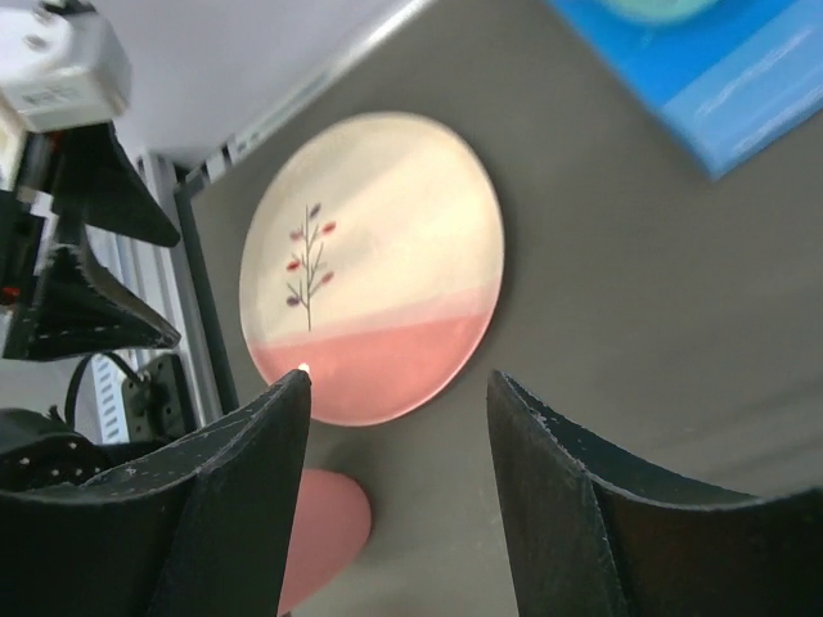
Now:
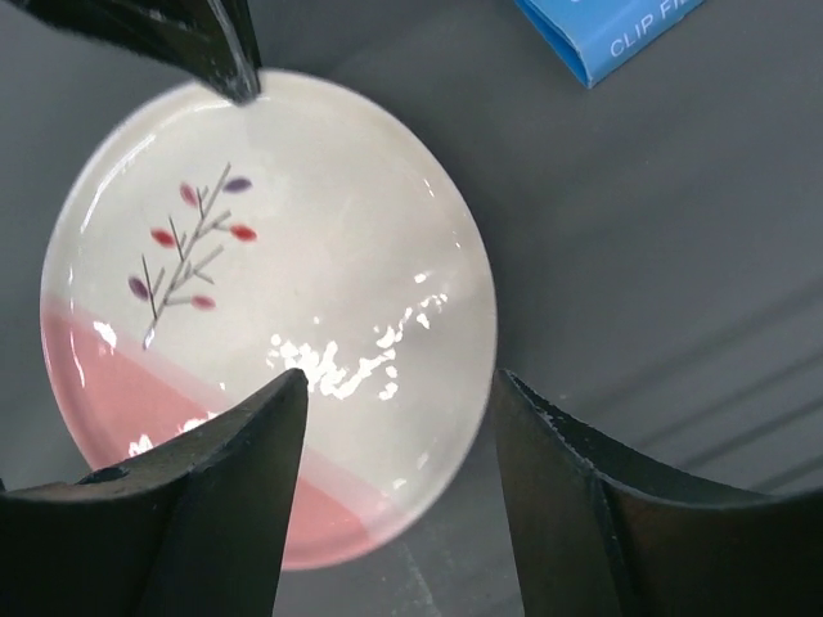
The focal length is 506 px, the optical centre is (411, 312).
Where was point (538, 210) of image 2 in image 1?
[669, 275]
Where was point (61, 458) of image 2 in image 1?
hidden
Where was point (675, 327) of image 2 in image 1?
[795, 377]
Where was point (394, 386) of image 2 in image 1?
hidden
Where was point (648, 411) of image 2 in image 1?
[768, 449]
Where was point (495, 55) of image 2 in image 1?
[637, 156]
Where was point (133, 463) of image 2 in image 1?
on the gripper
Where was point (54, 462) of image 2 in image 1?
hidden
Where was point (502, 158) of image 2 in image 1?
[640, 234]
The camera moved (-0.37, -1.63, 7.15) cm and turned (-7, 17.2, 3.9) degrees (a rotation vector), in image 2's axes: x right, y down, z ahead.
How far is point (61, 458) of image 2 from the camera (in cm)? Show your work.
Match in image 1: hidden, so can't triangulate
Estimated depth ≈ 25.4 cm
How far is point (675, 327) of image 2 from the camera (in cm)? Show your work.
Match in image 1: (795, 377)
Lens distortion: small
Corrected for the turn = (795, 377) rotated by (7, -17.2, -3.9) degrees = (595, 292)
Disparity in x = 595 - 675 = -80 px
Pixels from centre = 595 - 411 = 184 px
Depth = (focal length × move right - pixels from centre × move ahead) / disparity = (506 × (-0.37) - 184 × 7.15) / (-80) = (-187.22 - 1315.6) / (-80) = -1502.82 / (-80) = 18.8 cm
